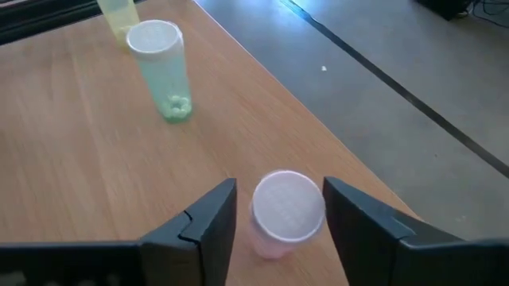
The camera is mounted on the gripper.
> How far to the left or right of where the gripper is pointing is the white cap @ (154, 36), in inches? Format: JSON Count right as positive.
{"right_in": -2.6}
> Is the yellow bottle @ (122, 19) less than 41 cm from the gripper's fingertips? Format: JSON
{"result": true}
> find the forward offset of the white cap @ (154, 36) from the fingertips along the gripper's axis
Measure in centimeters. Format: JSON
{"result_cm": 5.0}
